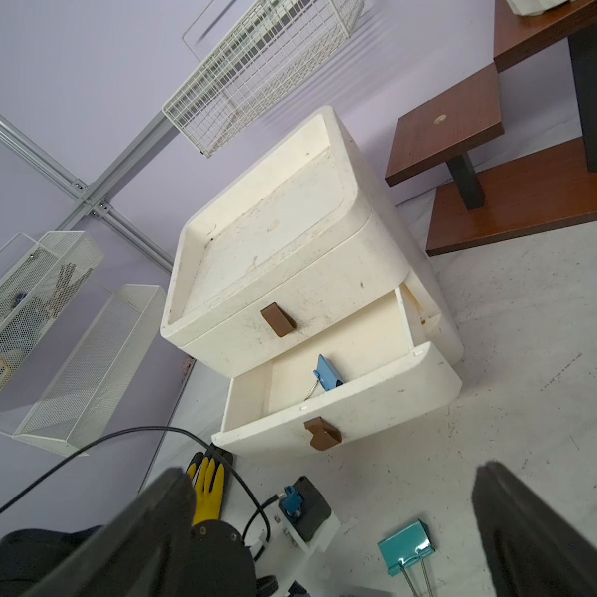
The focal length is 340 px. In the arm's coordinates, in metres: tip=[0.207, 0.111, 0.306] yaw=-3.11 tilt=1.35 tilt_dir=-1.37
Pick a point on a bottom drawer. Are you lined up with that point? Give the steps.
Bottom drawer: at (400, 378)
Where the gripper would land if it went straight down: below the image
Offset right in the image ≈ -0.039 m
Offset up in the image ≈ 0.136 m
Image right, in the arm's axes = (cos(yaw), sin(yaw)) = (cos(-3.11), sin(-3.11)) = (-1.000, -0.032)
Image up, in the arm's axes = (-sin(yaw), cos(yaw)) = (0.032, -1.000)
Move = offset right × image right + offset up × image up = -0.039 × (-1.000, -0.032) + 0.136 × (0.032, -1.000) = (0.043, -0.135) m
Goal = tip + move = (0.207, 0.111) + (0.043, -0.135) = (0.250, -0.024) m
Distance to move = √(0.043² + (-0.135)²) = 0.142 m
Lined up (within 0.02 m)? 0.142 ≥ 0.02, so no
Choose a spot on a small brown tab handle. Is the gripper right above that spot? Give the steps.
Small brown tab handle: at (327, 436)
Where the gripper would land if it went straight down: below the image
Offset right in the image ≈ -0.132 m
Offset up in the image ≈ 0.119 m
Image right, in the arm's axes = (cos(yaw), sin(yaw)) = (cos(-3.11), sin(-3.11)) = (-1.000, -0.032)
Image up, in the arm's axes = (-sin(yaw), cos(yaw)) = (0.032, -1.000)
Move = offset right × image right + offset up × image up = -0.132 × (-1.000, -0.032) + 0.119 × (0.032, -1.000) = (0.136, -0.115) m
Goal = tip + move = (0.207, 0.111) + (0.136, -0.115) = (0.343, -0.004) m
Distance to move = √(0.136² + (-0.115)²) = 0.178 m
Lined up (within 0.02 m)? 0.178 ≥ 0.02, so no
